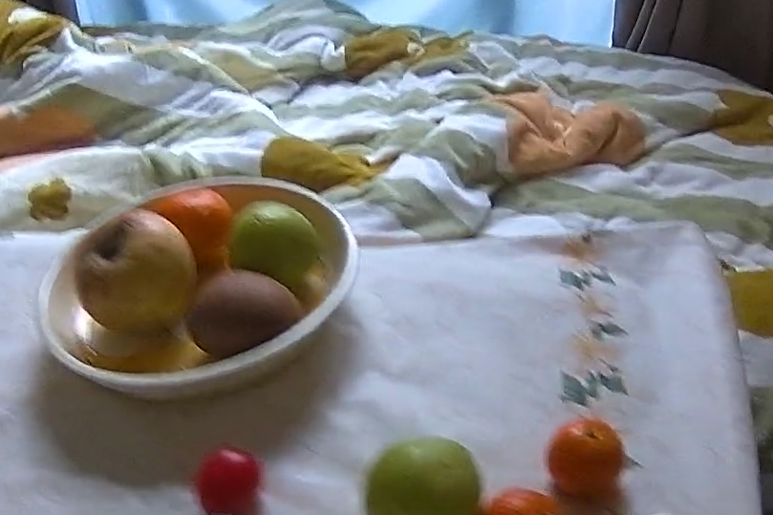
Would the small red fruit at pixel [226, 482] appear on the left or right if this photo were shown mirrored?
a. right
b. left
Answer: a
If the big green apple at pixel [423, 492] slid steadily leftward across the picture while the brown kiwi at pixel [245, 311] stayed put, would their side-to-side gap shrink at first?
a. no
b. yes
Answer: b
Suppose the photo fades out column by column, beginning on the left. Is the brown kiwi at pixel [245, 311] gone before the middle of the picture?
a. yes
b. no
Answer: a
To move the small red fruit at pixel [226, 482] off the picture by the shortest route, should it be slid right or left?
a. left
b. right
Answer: a
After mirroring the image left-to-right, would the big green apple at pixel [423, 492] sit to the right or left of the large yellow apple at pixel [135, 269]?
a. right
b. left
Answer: b
